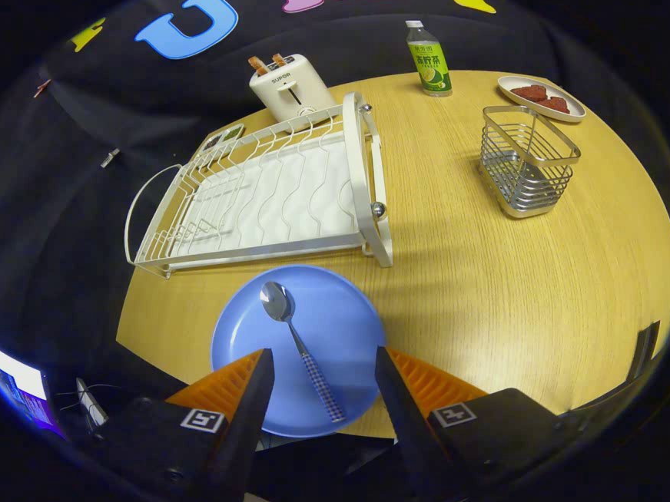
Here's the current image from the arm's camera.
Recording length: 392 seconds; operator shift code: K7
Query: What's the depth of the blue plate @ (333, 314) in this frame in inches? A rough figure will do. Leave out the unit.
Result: 9
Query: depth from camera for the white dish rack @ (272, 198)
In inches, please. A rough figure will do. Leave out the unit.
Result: 15
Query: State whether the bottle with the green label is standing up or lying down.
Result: The bottle is standing upright.
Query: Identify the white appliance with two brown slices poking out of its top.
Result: It is a toaster.
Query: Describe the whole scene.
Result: A pale wooden table holds a blue plate with a spoon on it, an empty white dish rack and a metal wire basket. Farther back are a toaster with bread, a green-labelled bottle and a white dish with reddish-brown food. Dark cloth surrounds the table, and black and orange gripper fingers reach in from the bottom.
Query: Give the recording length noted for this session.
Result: 392 seconds
